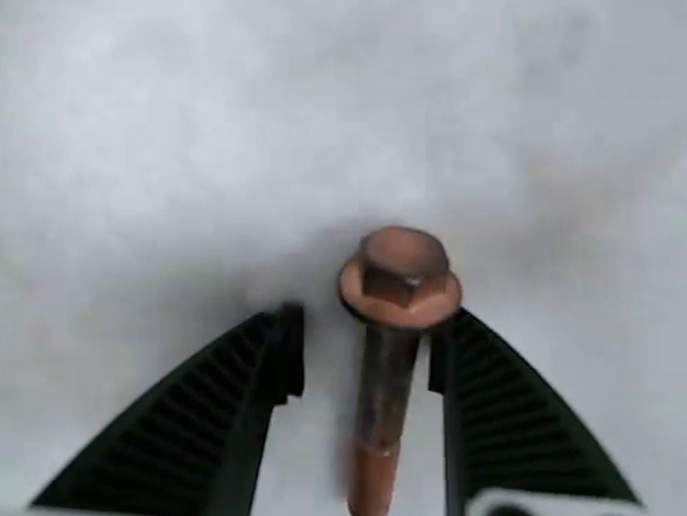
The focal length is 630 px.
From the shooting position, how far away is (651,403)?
15.7 cm

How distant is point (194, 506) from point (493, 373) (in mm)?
53

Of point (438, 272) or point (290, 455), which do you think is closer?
point (438, 272)

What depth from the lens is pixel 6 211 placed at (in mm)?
124

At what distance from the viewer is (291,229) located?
0.422ft

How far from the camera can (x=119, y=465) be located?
0.300 feet

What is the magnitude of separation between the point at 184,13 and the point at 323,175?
3.8 centimetres

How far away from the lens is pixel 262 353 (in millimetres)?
116

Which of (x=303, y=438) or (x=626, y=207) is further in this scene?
(x=303, y=438)

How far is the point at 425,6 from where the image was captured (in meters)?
0.10

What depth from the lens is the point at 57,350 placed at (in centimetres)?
14.2

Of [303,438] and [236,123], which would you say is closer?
[236,123]

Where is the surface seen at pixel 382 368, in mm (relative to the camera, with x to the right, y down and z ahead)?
(8, 23, 131)

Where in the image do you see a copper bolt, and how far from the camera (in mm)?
(395, 318), 122 mm

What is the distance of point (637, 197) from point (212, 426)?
9.2 centimetres

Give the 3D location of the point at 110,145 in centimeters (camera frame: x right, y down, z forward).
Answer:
(-4.4, -2.1, 11.8)

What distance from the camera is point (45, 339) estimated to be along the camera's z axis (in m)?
0.14

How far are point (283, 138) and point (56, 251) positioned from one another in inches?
2.10
